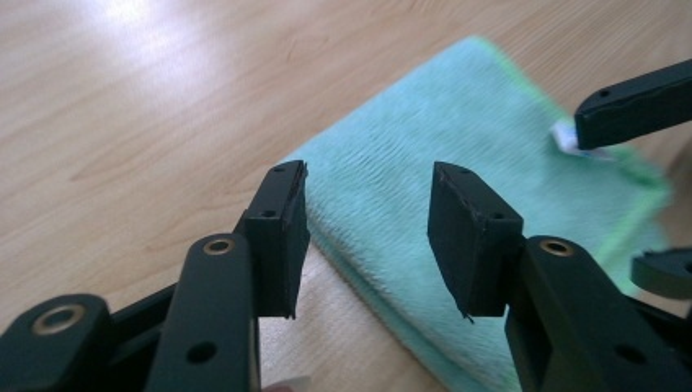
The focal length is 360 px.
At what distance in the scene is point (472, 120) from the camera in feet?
0.556

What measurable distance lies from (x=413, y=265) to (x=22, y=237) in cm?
16.2

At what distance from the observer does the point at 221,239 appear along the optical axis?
75 millimetres

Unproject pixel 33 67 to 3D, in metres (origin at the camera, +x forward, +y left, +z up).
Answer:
(0.199, 0.176, 0.072)

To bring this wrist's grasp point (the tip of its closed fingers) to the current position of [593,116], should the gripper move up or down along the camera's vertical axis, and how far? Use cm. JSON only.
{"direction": "up", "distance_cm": 2.5}

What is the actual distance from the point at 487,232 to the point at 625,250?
0.390ft

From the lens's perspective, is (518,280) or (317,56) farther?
(317,56)

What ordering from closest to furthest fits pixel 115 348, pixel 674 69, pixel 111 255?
pixel 115 348 < pixel 674 69 < pixel 111 255

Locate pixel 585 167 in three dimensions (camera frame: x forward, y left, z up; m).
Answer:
(0.164, -0.111, 0.013)

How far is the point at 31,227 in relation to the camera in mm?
150

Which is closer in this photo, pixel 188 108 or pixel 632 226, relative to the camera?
pixel 632 226

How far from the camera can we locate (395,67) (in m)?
0.205

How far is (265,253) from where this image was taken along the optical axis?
0.077 meters

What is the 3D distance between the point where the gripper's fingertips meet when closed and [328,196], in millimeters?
34

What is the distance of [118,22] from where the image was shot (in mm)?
221

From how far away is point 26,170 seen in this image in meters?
0.164

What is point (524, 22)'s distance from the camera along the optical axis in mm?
230

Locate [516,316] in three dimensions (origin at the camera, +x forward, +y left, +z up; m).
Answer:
(0.072, -0.035, -0.024)

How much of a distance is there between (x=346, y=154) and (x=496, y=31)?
14.9 cm

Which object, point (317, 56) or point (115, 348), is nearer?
point (115, 348)

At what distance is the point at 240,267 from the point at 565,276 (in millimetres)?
59

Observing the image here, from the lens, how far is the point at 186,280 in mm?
63

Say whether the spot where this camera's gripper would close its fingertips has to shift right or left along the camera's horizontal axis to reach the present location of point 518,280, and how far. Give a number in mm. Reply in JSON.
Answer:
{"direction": "right", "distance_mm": 31}

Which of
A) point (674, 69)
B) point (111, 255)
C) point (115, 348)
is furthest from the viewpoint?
point (111, 255)

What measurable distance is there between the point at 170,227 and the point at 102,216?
0.103ft

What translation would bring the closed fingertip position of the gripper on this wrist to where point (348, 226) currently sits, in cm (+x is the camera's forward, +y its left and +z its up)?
(2.6, 0.4, -1.6)

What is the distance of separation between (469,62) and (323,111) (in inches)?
3.12
